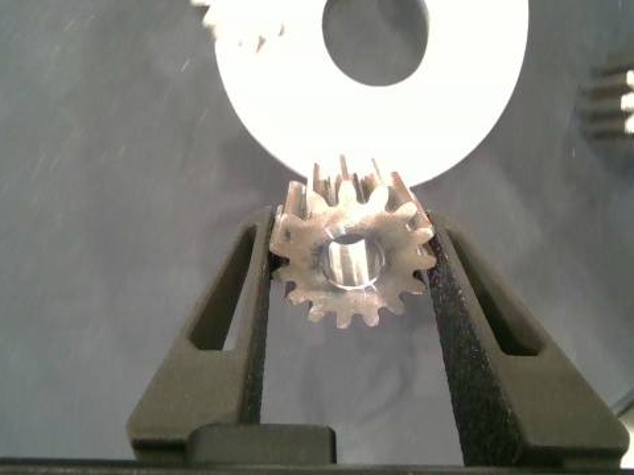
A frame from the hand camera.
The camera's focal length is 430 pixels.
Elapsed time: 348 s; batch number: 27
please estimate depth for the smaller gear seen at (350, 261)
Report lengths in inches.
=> roughly 4.5 inches
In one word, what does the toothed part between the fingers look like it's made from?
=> Metal
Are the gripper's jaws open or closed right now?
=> Closed around an object
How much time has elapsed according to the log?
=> 348 s
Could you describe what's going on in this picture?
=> Two black gripper fingers reach in from the bottom of the view and hold a small toothed part with a hole through its middle. Behind it, a bright white ring-shaped piece rests on a dark grey surface. Parts of other toothed pieces show near the top left and at the right edge.
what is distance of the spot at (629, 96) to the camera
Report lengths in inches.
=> roughly 7.4 inches
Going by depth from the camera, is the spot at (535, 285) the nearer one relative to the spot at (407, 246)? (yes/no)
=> no
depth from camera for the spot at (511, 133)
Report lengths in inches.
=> roughly 8.5 inches
